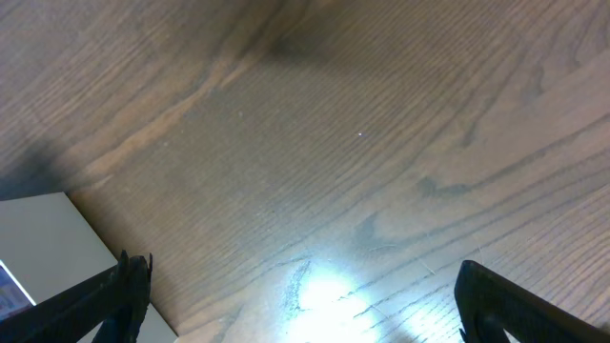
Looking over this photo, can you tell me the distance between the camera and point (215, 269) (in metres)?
0.305

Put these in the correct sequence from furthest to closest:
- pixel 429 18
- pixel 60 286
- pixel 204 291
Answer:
1. pixel 204 291
2. pixel 429 18
3. pixel 60 286

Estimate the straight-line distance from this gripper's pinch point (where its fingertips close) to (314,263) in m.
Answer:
0.208

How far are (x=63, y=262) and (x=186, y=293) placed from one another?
0.110m

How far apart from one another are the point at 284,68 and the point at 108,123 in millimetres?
185

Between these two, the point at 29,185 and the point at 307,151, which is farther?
the point at 29,185

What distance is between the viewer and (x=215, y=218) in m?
0.302

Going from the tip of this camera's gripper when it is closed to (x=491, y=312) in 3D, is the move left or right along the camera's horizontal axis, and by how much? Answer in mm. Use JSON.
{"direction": "right", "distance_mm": 49}

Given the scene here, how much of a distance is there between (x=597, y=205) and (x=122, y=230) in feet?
1.459

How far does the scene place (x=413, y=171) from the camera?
0.283 metres

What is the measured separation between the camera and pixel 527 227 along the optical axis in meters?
0.276

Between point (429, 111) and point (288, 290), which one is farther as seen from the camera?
point (288, 290)

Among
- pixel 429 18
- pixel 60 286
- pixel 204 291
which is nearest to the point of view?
pixel 60 286

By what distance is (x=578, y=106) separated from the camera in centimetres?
26.7

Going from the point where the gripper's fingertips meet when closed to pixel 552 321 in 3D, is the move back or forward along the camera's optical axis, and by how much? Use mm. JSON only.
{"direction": "back", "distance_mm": 34}

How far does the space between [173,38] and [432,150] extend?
0.266 m

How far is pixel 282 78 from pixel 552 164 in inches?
9.99

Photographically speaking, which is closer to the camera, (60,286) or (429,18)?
(60,286)

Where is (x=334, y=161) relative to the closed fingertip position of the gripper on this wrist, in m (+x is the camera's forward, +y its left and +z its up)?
(0.194, -0.030, 0.043)

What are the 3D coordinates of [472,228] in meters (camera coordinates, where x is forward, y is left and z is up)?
(0.280, -0.155, -0.053)

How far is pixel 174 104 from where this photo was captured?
0.984 ft

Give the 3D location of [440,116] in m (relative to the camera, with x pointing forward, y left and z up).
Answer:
(0.278, -0.125, 0.048)

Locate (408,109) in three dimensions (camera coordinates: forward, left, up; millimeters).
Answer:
(280, -96, 55)

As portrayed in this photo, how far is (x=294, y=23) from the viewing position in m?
0.285

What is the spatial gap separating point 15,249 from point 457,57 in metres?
0.395

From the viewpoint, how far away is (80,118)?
310 millimetres

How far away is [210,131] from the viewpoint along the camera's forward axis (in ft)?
0.979
